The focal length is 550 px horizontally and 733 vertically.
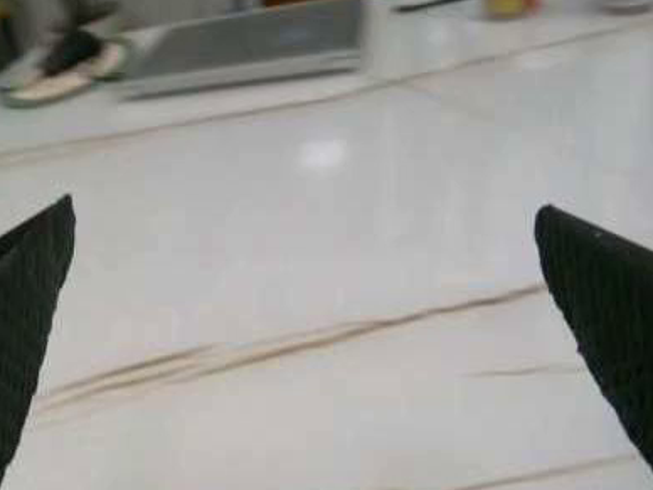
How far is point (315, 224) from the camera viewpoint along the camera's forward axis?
418 mm

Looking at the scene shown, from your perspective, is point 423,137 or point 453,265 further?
point 423,137

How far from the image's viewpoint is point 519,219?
1.282 ft

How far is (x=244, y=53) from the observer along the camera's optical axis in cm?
65.3

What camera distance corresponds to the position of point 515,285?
0.345 meters

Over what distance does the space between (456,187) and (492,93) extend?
136mm

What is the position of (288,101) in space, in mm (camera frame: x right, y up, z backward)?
(-42, 115, -583)

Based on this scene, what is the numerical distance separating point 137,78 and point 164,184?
21.5 cm

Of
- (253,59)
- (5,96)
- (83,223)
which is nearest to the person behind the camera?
(83,223)

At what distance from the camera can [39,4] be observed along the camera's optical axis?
8.537ft

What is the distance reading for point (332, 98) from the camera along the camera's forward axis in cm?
57.2

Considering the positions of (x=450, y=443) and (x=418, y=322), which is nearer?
(x=450, y=443)

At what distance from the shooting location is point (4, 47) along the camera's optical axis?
5.019 feet

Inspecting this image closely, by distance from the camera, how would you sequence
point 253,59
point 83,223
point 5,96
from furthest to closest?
point 5,96
point 253,59
point 83,223

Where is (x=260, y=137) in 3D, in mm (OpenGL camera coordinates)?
(-67, 80, -533)

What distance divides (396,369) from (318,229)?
126 millimetres

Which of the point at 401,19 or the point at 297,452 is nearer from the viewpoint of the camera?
the point at 297,452

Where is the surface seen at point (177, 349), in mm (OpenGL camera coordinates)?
(-95, -50, -341)

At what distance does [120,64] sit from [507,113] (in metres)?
0.552

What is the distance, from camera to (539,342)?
0.313 m

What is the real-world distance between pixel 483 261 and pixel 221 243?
188 millimetres

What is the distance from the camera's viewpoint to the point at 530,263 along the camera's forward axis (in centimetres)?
35.9

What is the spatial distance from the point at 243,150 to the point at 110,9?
7.008 ft
